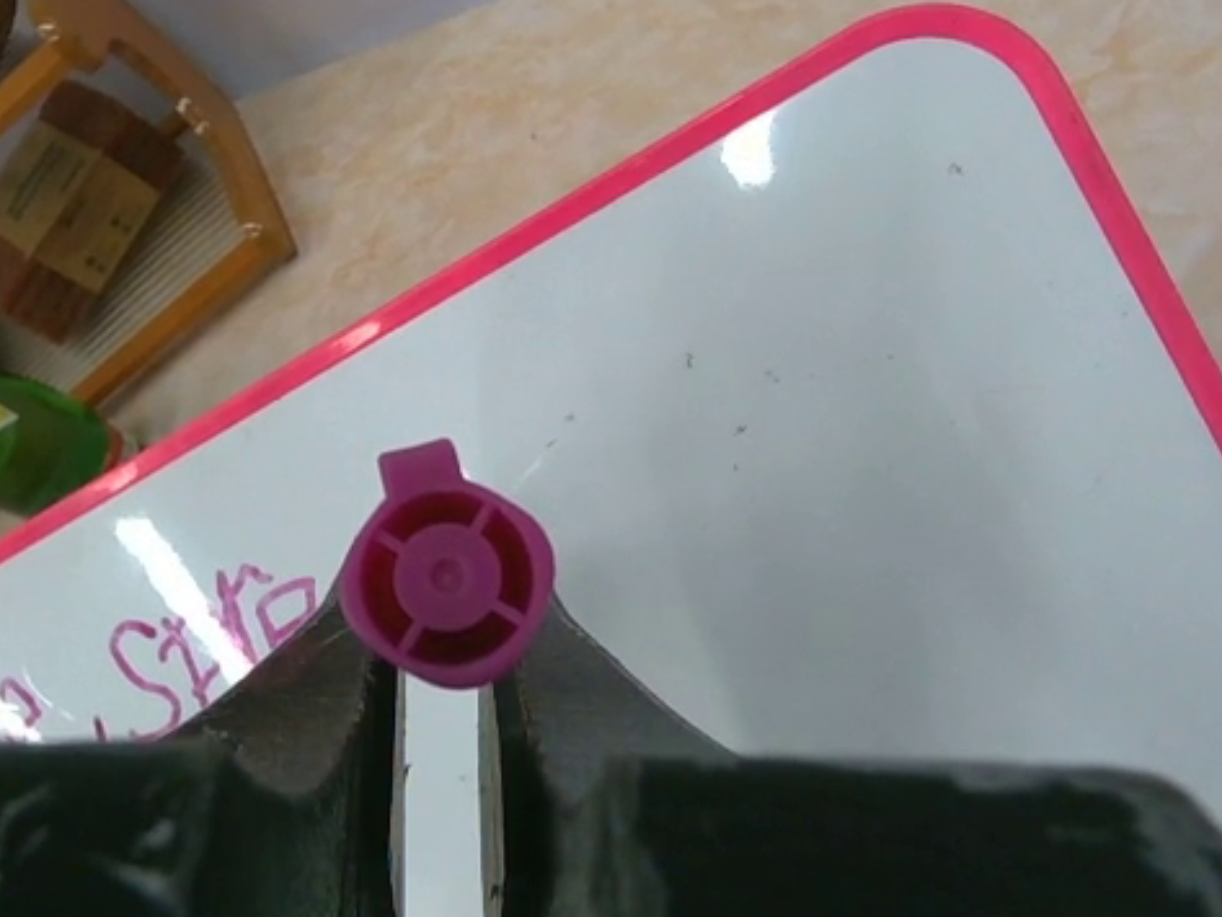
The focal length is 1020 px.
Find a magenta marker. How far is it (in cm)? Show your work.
Pixel: (448, 569)
Opposite edges: (416, 672), (480, 489)
Span in the image = √((480 - 416)² + (672 - 489)²) = 194 px
Real span ≈ 1.6 cm
Depth = focal length × real span / span in the image = 1020 × 1.6 / 194 = 8.4 cm
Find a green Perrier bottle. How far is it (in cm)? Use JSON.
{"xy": [11, 440], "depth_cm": 49.6}
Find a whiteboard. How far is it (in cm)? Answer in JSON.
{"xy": [851, 399], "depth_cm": 19.3}
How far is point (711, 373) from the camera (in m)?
0.199
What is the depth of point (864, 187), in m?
0.186
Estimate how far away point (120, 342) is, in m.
0.617
